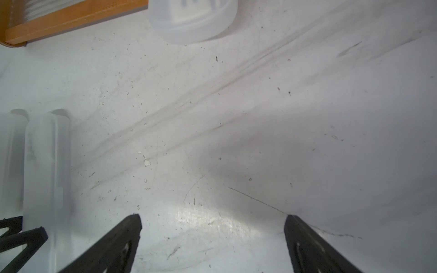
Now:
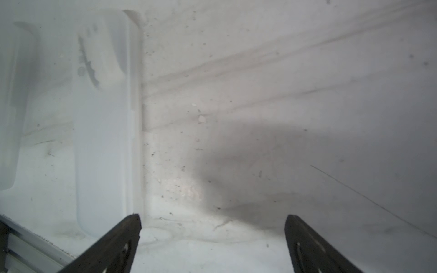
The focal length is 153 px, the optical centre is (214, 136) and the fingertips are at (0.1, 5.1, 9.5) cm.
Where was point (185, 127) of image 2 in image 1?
[136, 171]
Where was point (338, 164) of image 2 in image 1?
[247, 183]
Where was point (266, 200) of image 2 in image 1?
[202, 224]
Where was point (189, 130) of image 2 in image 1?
[138, 173]
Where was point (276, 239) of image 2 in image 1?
[216, 259]
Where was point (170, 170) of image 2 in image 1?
[129, 210]
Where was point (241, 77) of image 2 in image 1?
[169, 125]
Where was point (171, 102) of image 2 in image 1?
[124, 153]
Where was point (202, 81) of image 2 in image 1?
[143, 132]
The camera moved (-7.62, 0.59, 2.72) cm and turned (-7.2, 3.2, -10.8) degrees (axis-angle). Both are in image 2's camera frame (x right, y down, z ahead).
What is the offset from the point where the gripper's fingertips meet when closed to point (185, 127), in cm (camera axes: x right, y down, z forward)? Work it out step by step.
Match in image 1: (136, 171)
Lens distortion: small
With the camera's turn undone = (136, 171) rotated by (7.2, -3.2, 10.8) degrees = (123, 136)
Shift in x = 123 − 185 = -62 px
Pixels from centre = 123 − 214 = -91 px
Depth = (focal length × move right − pixels from centre × move ahead) ÷ shift = (153 × (-7.62) − (-91) × 2.72) ÷ (-62) = (-1165.86 − (-247.52)) ÷ (-62) = -918.34 ÷ (-62) = 14.8 cm
Right of the camera = (x − centre x) × depth ÷ focal length = (185 − 214) × 14.8 ÷ 153 = -2.8 cm
Down from the camera = (y − centre y) × depth ÷ focal length = (127 − 136) × 14.8 ÷ 153 = -0.9 cm
Offset = (right, down, depth) − fingertips = (-2.8, -0.9, 14.8) − (0.1, 5.1, 9.5) = (-2.9, -6.0, 5.3) cm
If I closed now, would that point be between the fingertips? no
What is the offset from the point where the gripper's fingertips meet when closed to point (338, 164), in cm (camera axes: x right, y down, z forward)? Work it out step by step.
Match in image 1: (247, 183)
Lens distortion: small
With the camera's turn undone = (247, 183) rotated by (7.2, -3.2, 10.8) degrees = (230, 167)
Shift in x = 230 − 338 = -108 px
Pixels from centre = 230 − 214 = 16 px
Depth = (focal length × move right − pixels from centre × move ahead) ÷ shift = (153 × (-7.62) − 16 × 2.72) ÷ (-108) = (-1165.86 − 43.52) ÷ (-108) = -1209.38 ÷ (-108) = 11.2 cm
Right of the camera ≈ 9.1 cm
Down from the camera ≈ 1.9 cm
Offset = (right, down, depth) − fingertips = (9.1, 1.9, 11.2) − (0.1, 5.1, 9.5) = (9.0, -3.2, 1.7) cm
If I closed now, would that point be between the fingertips? no
